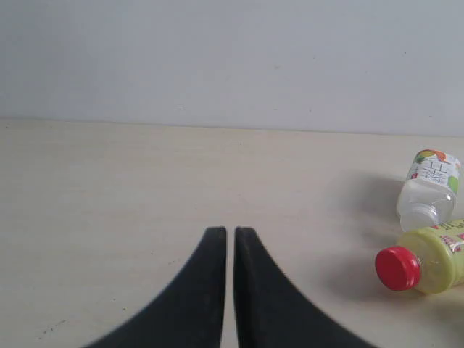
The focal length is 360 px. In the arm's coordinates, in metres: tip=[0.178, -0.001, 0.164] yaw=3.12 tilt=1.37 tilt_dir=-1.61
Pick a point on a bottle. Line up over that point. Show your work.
Bottle: at (425, 203)
Where the gripper would land: below the image
Gap right in the image: about 0.248 m
Gap up in the image: about 0.254 m
Image right, in the arm's axes = (cos(yaw), sin(yaw)) = (cos(3.12), sin(3.12)) = (-1.000, 0.022)
Image up, in the arm's axes = (-sin(yaw), cos(yaw)) = (-0.022, -1.000)
Move = gap right * image right + gap up * image up = 0.248 * (-1.000, 0.022) + 0.254 * (-0.022, -1.000) = (-0.254, -0.249) m
New position = tip + move = (0.178, -0.001) + (-0.254, -0.249) = (-0.076, -0.250) m
Distance to move = sqrt((-0.254)^2 + (-0.249)^2) = 0.356 m
Lined up before the move (within 0.02 m)? 0.356 >= 0.02, so no
